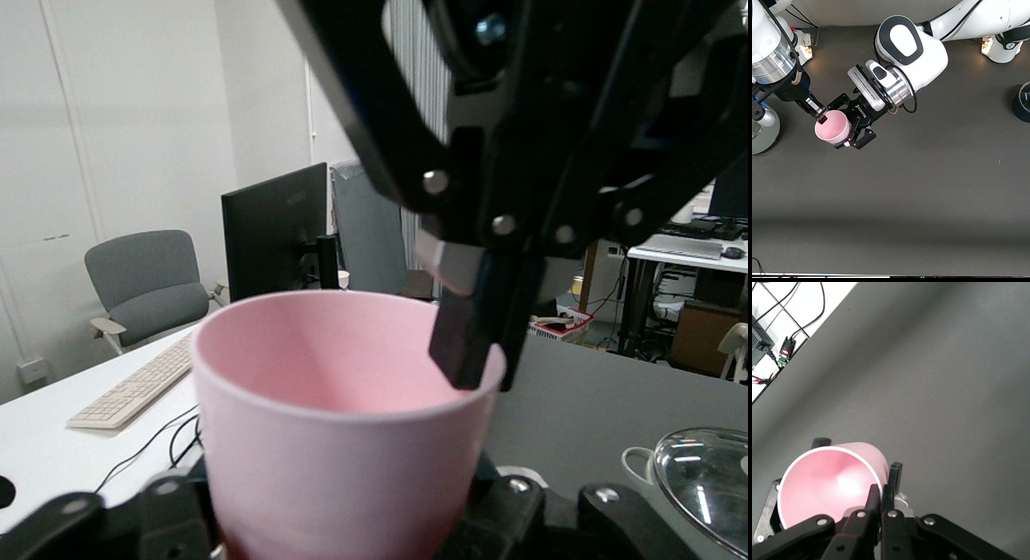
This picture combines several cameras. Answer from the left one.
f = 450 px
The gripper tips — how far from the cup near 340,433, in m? 0.089 m.
